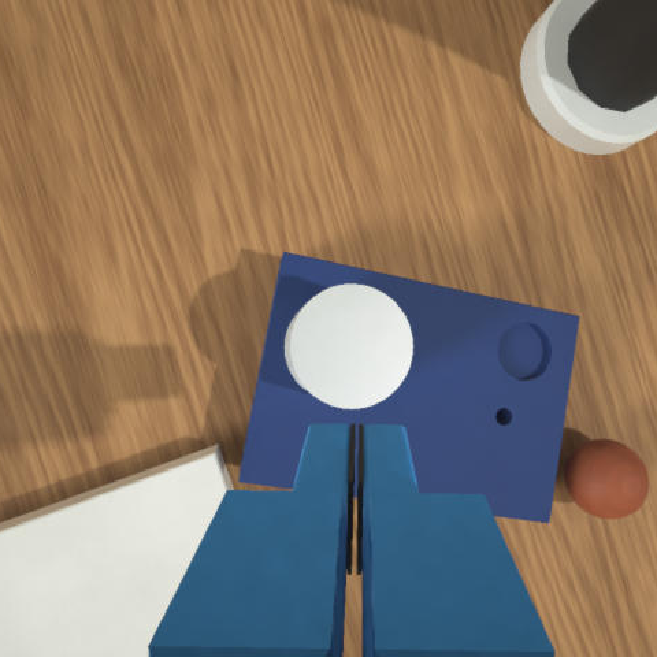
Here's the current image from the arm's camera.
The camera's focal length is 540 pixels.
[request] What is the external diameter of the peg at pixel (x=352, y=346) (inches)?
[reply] Around 1.8 inches
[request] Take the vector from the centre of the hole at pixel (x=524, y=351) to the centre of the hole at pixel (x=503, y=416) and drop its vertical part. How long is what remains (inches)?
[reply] Around 1.3 inches
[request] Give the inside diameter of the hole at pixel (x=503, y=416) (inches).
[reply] Around 0.3 inches
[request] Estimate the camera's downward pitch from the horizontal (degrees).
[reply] Around 82 deg
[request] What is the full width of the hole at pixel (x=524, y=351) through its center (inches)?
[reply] Around 1.1 inches
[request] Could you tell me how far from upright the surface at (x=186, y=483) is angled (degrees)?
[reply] Around 90 deg
